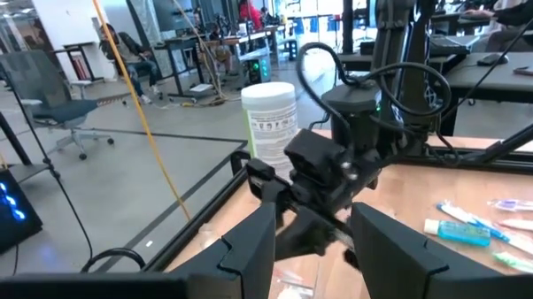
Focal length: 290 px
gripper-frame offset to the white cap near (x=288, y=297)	0.7 centimeters to the left / 25.2 centimeters down / 20.7 centimeters forward
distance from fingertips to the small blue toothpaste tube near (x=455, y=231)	43.2 centimeters
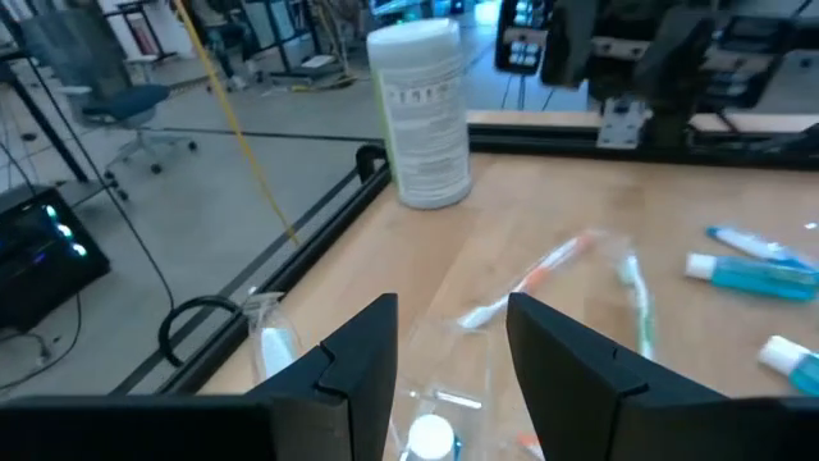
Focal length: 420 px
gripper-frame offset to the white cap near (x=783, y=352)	25.9 centimeters to the right / 12.7 centimeters down / 15.6 centimeters forward
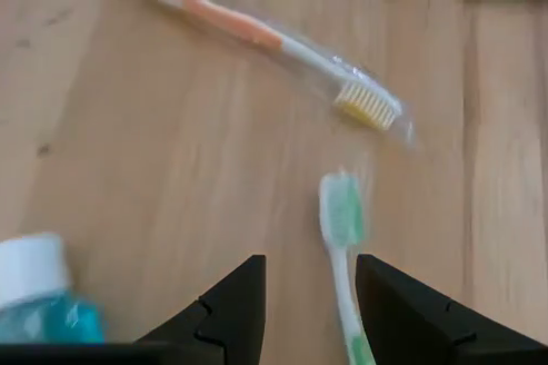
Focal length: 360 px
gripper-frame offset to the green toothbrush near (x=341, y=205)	1.9 centimeters to the right / 0.0 centimeters up / 5.4 centimeters forward
